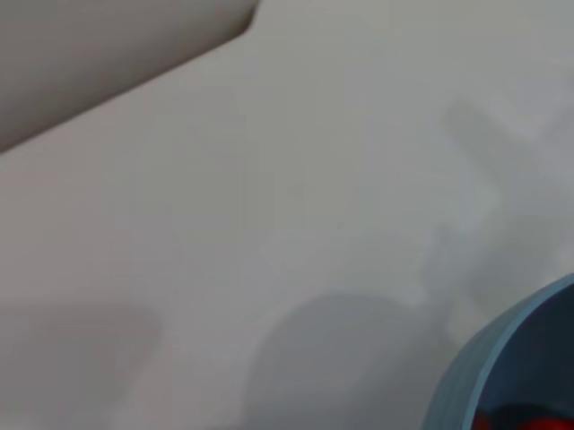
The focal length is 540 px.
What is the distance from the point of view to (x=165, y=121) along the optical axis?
351 millimetres

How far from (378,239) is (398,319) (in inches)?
2.06

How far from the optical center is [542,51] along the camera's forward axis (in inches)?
19.44

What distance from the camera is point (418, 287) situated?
32.8cm

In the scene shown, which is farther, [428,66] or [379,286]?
[428,66]

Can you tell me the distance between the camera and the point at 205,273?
0.300 m

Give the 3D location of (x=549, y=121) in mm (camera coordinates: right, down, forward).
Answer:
(215, -77, 442)

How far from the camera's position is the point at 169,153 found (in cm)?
33.8

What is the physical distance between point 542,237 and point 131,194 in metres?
0.270

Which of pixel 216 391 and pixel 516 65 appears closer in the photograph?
pixel 216 391

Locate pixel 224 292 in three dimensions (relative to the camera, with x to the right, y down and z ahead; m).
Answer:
(-0.031, 0.041, 0.297)

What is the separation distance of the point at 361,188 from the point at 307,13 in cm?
17.3

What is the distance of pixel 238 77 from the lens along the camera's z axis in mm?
389

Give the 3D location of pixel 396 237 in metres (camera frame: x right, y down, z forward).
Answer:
(0.073, 0.013, 0.344)

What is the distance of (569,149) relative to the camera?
429mm

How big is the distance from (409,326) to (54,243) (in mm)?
199

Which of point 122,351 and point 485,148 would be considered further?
point 485,148

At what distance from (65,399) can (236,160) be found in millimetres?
168

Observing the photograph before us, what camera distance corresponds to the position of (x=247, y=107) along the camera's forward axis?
0.375 m

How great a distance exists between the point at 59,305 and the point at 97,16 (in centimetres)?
17.6

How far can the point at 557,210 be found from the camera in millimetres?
390
